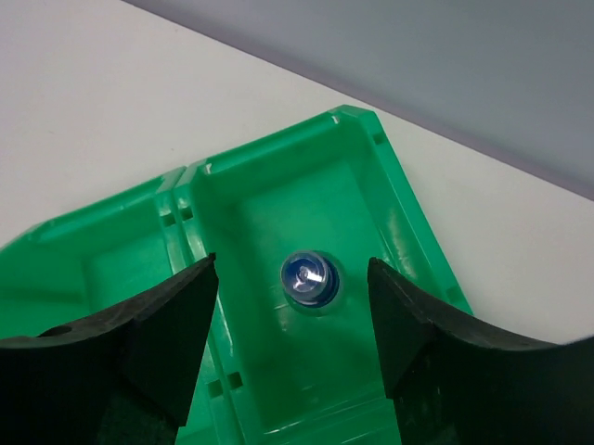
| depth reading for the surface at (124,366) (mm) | 75 |
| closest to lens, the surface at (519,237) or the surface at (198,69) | surface at (519,237) |
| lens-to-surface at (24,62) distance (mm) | 339 |
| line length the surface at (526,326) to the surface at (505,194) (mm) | 92 |
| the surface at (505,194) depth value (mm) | 261 |
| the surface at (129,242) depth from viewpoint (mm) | 270 |
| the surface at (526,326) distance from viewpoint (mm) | 235 |
